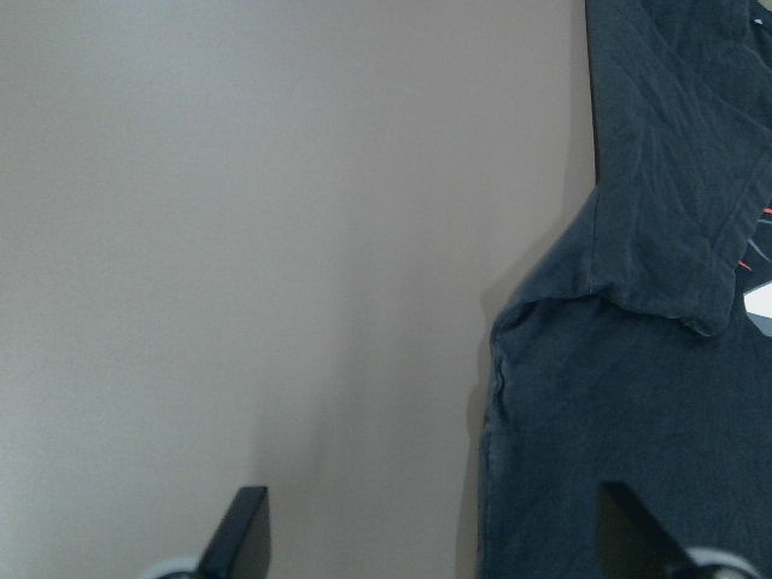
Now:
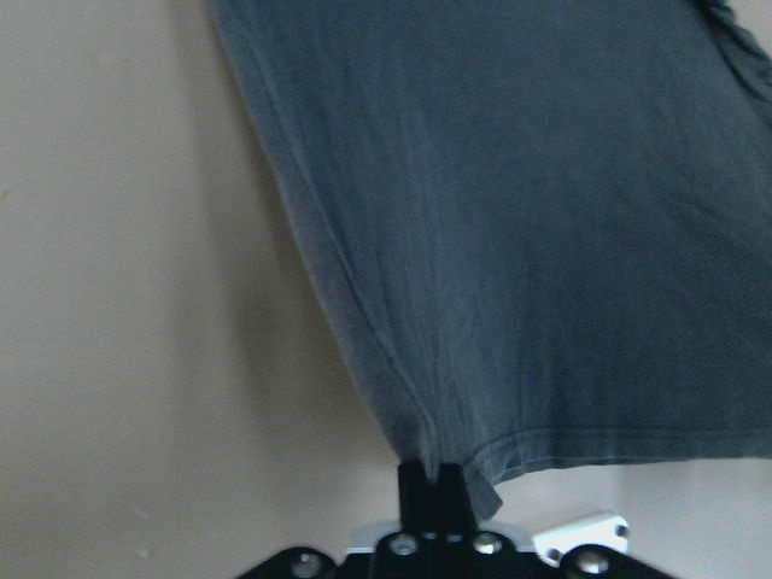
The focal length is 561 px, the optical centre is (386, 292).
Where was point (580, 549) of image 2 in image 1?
on the gripper
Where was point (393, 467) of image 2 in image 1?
out of view
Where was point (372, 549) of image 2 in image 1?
on the gripper
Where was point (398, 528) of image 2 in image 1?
on the gripper
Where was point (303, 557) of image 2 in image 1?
on the gripper
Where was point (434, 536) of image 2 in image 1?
on the gripper
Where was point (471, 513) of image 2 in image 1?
on the gripper
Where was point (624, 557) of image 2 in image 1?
on the gripper
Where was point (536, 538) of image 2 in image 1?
out of view
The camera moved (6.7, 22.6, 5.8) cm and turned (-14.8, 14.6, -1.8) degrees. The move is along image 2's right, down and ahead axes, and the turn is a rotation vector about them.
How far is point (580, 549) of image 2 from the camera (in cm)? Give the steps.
Same point in image 1: it moves with the camera, so can't triangulate
Depth: about 10.5 cm
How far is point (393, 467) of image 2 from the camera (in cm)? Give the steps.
Same point in image 1: out of view, so can't triangulate
Depth: about 28.5 cm
